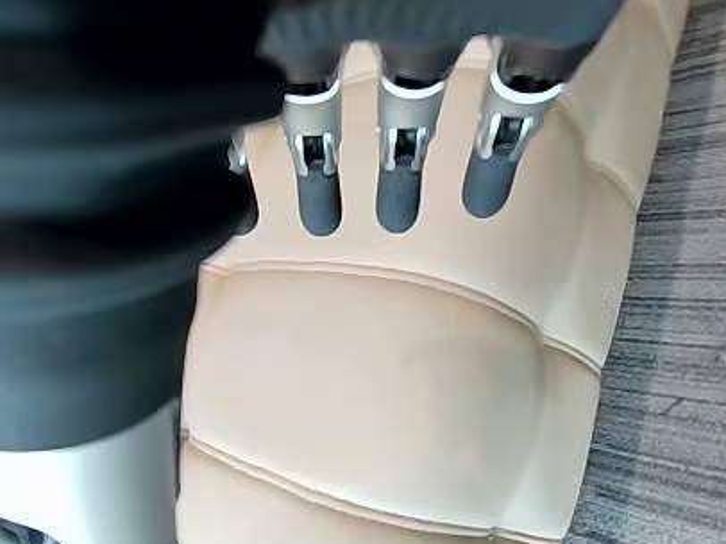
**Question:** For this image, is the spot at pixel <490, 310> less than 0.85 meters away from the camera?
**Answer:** Yes

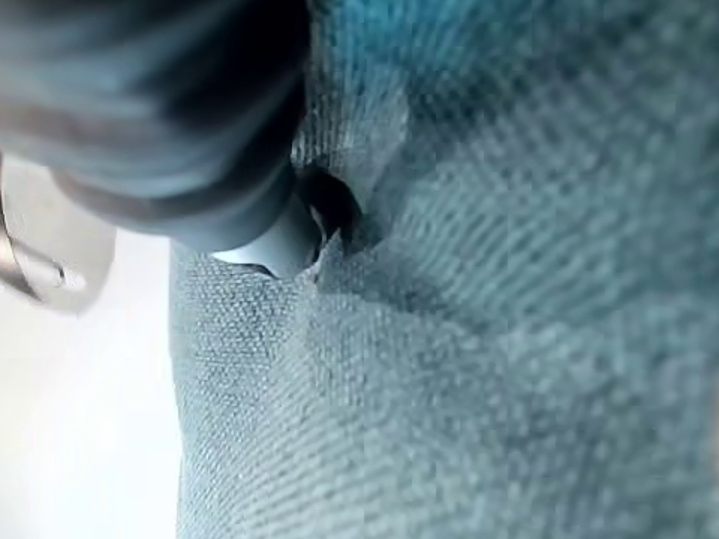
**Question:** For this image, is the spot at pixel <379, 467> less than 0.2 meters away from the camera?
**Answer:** Yes

